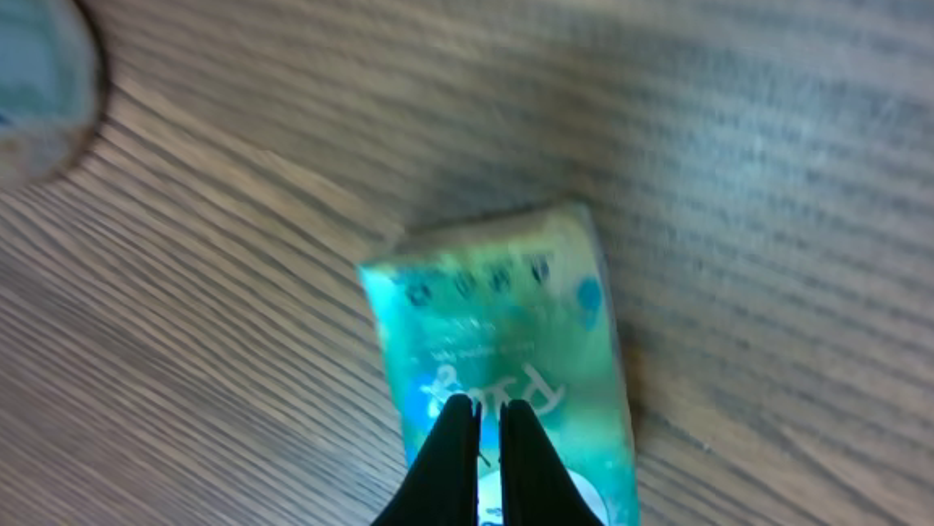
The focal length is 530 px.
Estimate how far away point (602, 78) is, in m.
0.13
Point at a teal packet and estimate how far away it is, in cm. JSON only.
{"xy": [488, 290], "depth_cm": 10.7}
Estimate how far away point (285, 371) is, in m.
0.15
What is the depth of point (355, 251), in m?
0.14
